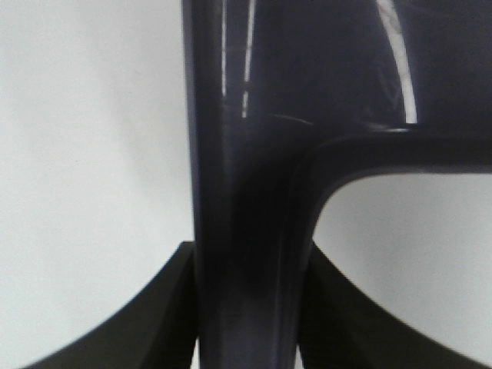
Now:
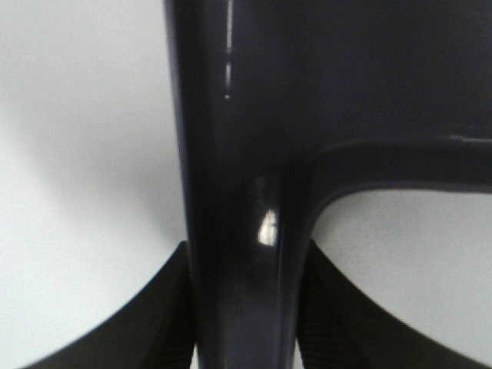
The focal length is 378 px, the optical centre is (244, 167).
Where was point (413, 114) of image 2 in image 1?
[446, 138]
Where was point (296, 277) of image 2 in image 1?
on the gripper
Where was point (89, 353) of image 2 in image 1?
on the gripper
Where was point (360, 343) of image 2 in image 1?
on the gripper
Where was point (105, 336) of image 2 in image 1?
on the gripper
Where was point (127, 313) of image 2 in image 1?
on the gripper
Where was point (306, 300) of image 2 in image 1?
on the gripper
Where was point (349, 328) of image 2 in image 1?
on the gripper
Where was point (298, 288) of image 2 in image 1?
on the gripper
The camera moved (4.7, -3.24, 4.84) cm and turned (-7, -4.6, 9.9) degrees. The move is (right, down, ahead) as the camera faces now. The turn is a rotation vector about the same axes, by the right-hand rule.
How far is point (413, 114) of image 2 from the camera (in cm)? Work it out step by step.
Same point in image 1: (446, 138)
Lens distortion: small
With the camera's turn undone = (446, 138) rotated by (7, 4.6, -9.9) degrees = (479, 49)
Shift in x = 479 − 413 = 66 px
Pixels from centre = 479 − 244 = 235 px
Depth = (focal length × move right − pixels from centre × move ahead) ÷ shift = (378 × 4.7 − 235 × 4.84) ÷ 66 = (1776.6 − 1137.4) ÷ 66 = 639.2 ÷ 66 = 9.7 cm
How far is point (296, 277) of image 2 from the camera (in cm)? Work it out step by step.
Same point in image 1: it moves with the camera, so can't triangulate
Depth ≈ 11.2 cm
